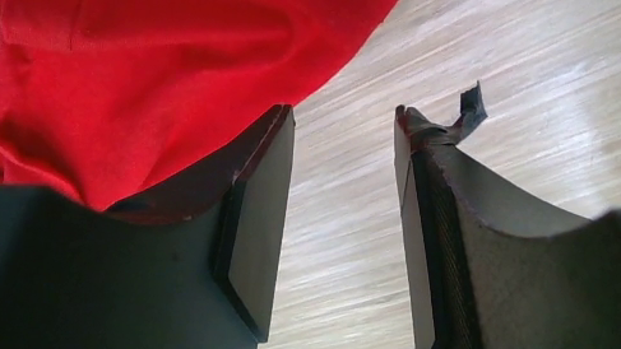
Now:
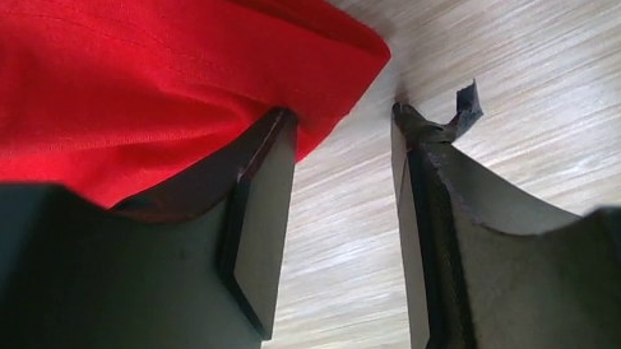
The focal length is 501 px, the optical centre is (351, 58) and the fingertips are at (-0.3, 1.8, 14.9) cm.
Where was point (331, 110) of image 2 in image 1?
[368, 19]
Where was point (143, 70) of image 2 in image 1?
out of view
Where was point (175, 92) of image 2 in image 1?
out of view
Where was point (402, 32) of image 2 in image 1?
out of view
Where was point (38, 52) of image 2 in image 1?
out of view
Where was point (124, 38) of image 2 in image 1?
out of view
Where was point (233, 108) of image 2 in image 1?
[287, 15]
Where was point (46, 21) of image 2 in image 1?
out of view
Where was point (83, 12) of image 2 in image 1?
out of view
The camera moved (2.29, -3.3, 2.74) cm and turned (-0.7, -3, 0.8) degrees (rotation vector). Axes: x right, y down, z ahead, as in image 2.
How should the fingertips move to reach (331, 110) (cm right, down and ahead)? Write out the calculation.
In image 1: (368, 19)
Lens distortion: small
With the camera's turn undone = (368, 19) rotated by (0.7, 3, -0.8) degrees = (394, 12)
Parallax in y = 12 − 110 = -98 px
Pixels from centre = 12 − 58 = -46 px
Depth = (focal length × move down − pixels from centre × move ahead) ÷ parallax = (501 × (-3.3) − (-46) × 2.74) ÷ (-98) = (-1653.3 − (-126.04)) ÷ (-98) = -1527.26 ÷ (-98) = 15.6 cm
Right of the camera = (x − centre x) × depth ÷ focal length = (331 − 351) × 15.6 ÷ 501 = -0.6 cm
Down from the camera = (y − centre y) × depth ÷ focal length = (110 − 58) × 15.6 ÷ 501 = 1.6 cm
From the fingertips = (right, down, depth) − fingertips = (-0.6, 1.6, 15.6) − (-0.3, 1.8, 14.9) = (-0.3, -0.2, 0.7) cm
Between the fingers? maybe
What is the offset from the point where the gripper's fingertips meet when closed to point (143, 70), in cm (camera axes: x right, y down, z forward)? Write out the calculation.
In image 1: out of view, so can't triangulate
Depth ≈ 14.3 cm
Right of the camera = (x − centre x) × depth ÷ focal length = (143 − 351) × 14.3 ÷ 501 = -5.9 cm
Down from the camera = (y − centre y) × depth ÷ focal length = (70 − 58) × 14.3 ÷ 501 = 0.3 cm
From the fingertips = (right, down, depth) − fingertips = (-5.9, 0.3, 14.3) − (-0.3, 1.8, 14.9) = (-5.6, -1.5, -0.6) cm
Between the fingers? no
